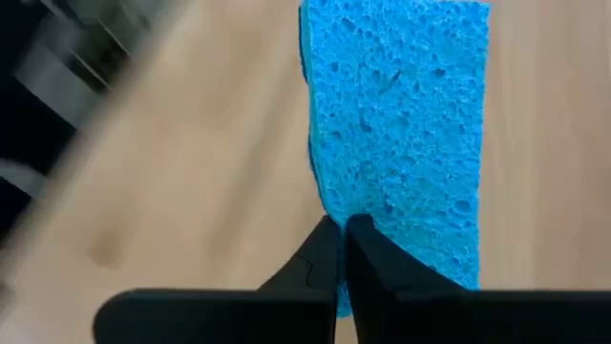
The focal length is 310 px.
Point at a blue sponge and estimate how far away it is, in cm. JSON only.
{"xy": [395, 52], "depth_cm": 9.6}
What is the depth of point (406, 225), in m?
0.10
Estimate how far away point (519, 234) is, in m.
0.19
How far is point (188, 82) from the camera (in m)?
0.29
